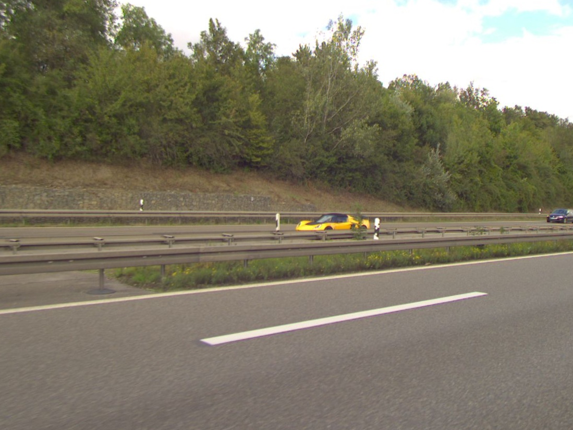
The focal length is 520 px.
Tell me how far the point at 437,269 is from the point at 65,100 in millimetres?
23779

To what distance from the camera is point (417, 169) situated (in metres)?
47.7

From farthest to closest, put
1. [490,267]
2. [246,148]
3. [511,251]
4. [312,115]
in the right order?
[312,115]
[246,148]
[511,251]
[490,267]

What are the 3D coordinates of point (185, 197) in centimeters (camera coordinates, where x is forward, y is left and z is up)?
(3019, 586, 98)

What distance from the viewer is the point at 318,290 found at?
31.4 ft

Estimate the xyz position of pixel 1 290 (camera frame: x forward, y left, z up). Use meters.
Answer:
(9.36, 5.09, -1.29)

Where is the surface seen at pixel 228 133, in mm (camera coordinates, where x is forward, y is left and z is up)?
(35482, 3998, 5354)

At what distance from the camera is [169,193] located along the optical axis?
2960cm

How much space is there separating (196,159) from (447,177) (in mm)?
26379

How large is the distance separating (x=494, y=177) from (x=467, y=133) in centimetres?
808

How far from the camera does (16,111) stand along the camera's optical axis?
2697cm

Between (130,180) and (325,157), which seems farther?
(325,157)

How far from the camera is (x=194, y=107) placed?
32281mm

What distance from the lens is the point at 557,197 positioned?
254 ft

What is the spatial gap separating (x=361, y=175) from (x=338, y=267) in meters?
32.0

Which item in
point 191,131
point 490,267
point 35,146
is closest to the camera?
point 490,267

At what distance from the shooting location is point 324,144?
137ft

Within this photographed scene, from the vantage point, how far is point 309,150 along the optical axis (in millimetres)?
39942

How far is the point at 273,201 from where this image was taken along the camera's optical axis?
34.4m

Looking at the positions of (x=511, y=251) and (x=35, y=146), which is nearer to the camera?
(x=511, y=251)

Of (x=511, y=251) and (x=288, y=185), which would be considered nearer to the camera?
(x=511, y=251)

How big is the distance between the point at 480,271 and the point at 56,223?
815 inches

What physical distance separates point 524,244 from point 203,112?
21.8m
